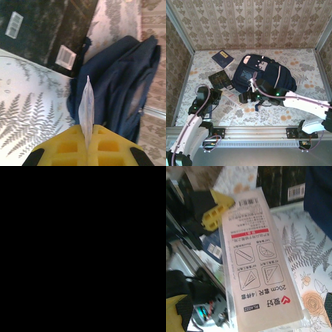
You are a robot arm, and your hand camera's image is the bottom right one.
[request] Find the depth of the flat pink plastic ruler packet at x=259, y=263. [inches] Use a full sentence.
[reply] The estimated depth of the flat pink plastic ruler packet at x=259, y=263 from the camera is 6.7 in.
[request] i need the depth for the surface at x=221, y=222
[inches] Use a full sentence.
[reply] Seen from the camera, the surface at x=221, y=222 lies at a depth of 8.6 in.
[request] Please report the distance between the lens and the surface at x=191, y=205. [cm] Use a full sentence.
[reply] The surface at x=191, y=205 lies at roughly 20.0 cm from the camera.
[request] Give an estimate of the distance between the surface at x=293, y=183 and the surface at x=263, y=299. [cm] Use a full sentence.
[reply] distance from the surface at x=293, y=183 to the surface at x=263, y=299 is roughly 26.3 cm
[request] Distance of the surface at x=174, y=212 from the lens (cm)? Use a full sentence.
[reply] Along the camera's viewing axis, the surface at x=174, y=212 is 19.6 cm out.
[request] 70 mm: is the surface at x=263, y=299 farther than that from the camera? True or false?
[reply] True.
